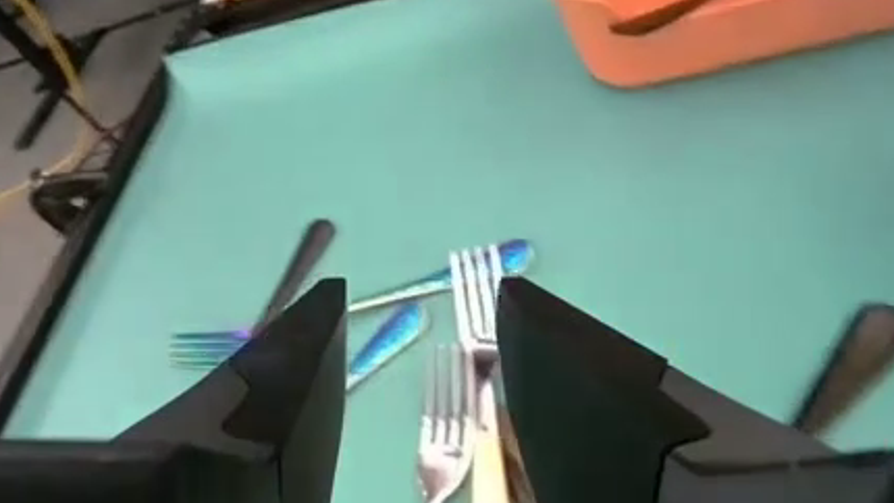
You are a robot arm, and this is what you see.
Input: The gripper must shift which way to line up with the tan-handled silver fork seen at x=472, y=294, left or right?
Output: To line up with the tan-handled silver fork seen at x=472, y=294, the gripper must shift right.
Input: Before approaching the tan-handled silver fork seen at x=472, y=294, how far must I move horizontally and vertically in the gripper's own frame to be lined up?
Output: The alignment correction needed for the tan-handled silver fork seen at x=472, y=294 in gripper coordinates is 4.7 cm to the right and 10.9 cm down.
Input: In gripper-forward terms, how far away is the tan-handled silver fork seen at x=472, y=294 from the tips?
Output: For the fingertips to be even with the tan-handled silver fork seen at x=472, y=294, the arm must advance 20.2 cm.
